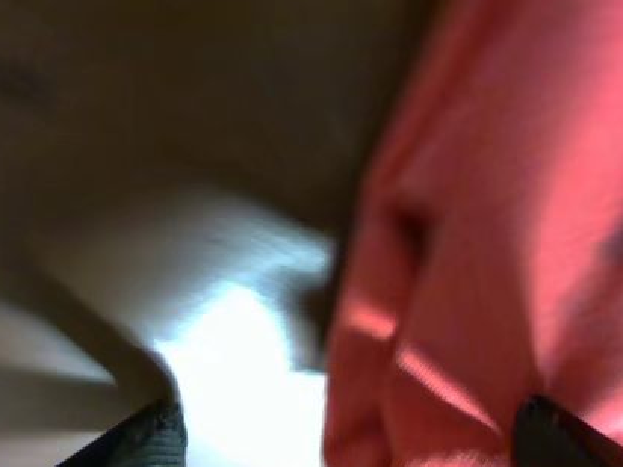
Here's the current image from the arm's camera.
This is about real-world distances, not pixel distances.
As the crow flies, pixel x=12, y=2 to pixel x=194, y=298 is 51 mm.
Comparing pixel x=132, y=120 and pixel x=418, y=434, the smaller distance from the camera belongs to pixel x=132, y=120.
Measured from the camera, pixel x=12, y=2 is 67 mm away.
